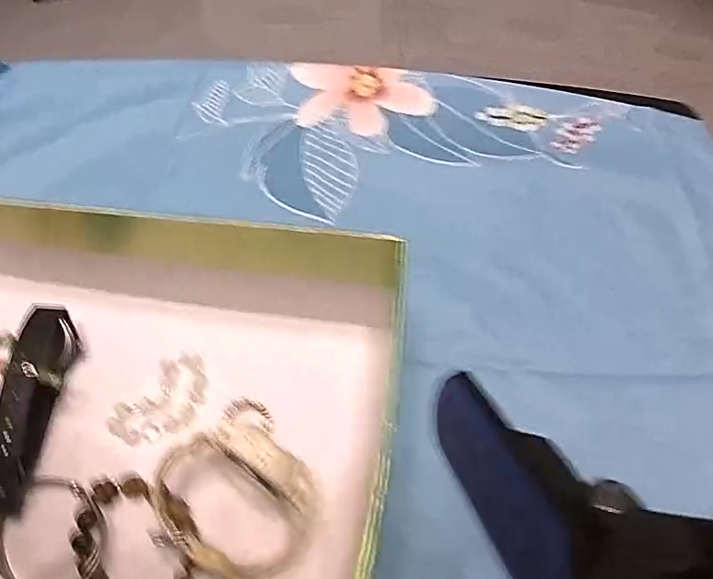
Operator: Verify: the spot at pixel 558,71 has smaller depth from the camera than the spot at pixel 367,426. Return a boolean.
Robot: False
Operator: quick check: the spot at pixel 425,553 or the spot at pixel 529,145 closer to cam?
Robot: The spot at pixel 425,553, by the look of it.
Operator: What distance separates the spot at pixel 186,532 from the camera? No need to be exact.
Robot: Somewhere near 22 cm.
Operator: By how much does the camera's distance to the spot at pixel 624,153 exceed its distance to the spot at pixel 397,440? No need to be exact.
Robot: Close to 13 cm.
